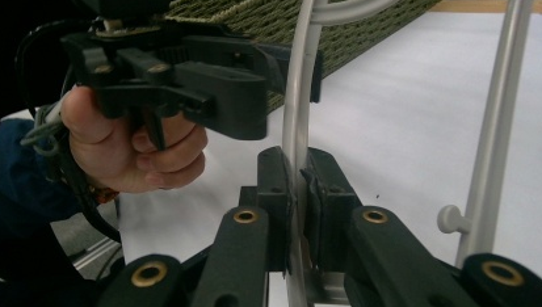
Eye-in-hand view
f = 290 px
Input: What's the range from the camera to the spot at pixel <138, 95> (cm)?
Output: Close to 12.4 cm.
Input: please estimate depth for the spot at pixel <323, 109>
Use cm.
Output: I'd say 30.7 cm.
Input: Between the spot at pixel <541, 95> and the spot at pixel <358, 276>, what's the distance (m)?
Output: About 0.264 m.
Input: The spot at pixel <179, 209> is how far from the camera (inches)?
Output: Around 10.1 in.
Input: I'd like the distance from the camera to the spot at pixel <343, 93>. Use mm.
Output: 318 mm or so.
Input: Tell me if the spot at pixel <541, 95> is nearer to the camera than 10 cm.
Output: no
